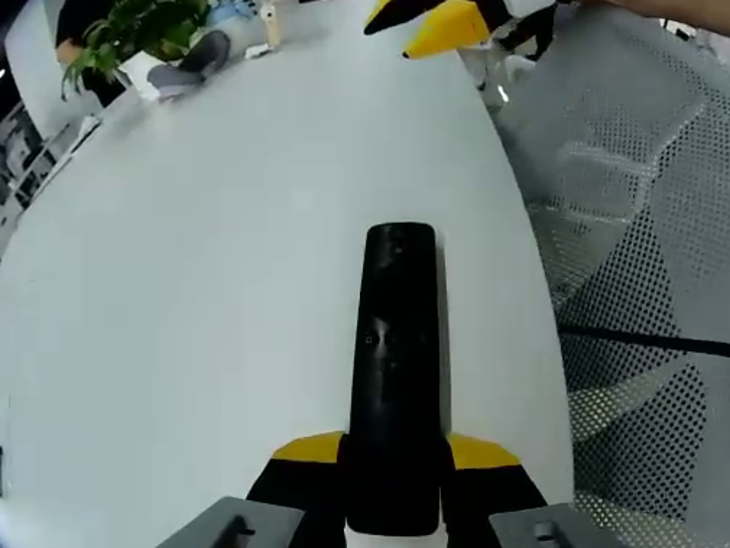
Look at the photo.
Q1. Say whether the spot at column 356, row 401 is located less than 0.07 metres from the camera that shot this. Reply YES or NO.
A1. NO

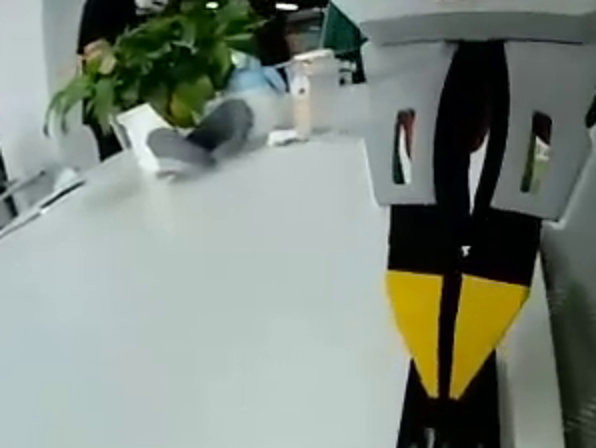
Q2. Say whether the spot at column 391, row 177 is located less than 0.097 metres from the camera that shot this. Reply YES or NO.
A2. NO

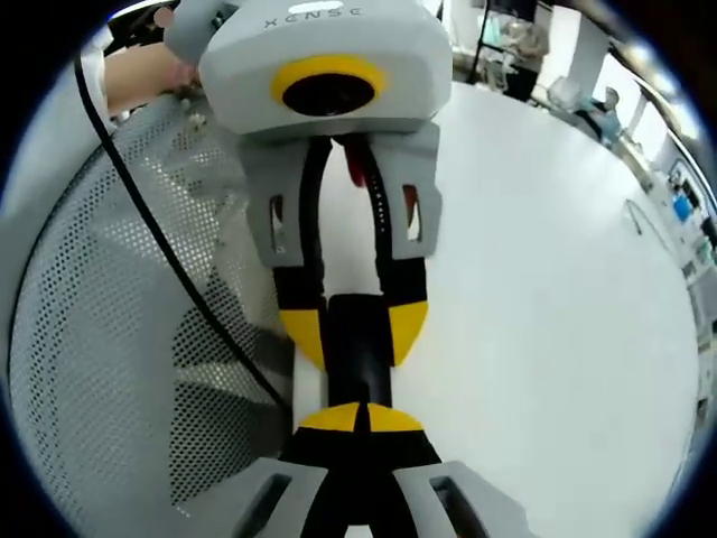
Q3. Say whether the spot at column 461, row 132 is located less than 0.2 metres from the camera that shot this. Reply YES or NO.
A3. NO

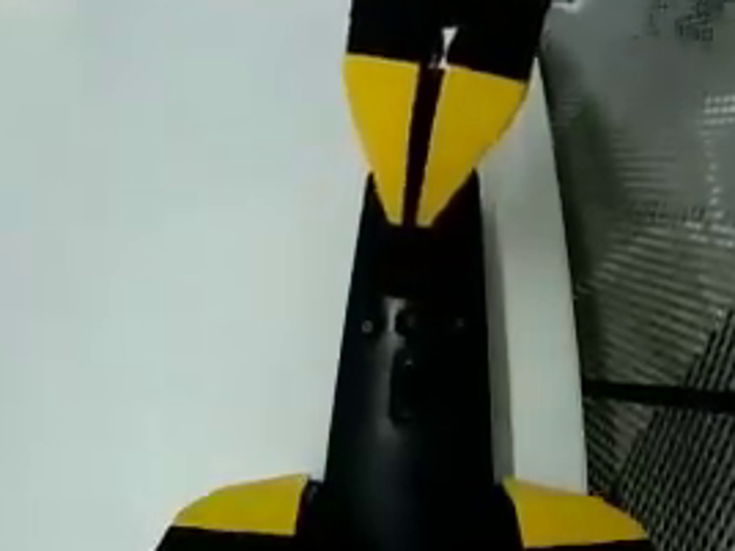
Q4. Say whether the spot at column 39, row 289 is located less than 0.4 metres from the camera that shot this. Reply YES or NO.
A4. YES

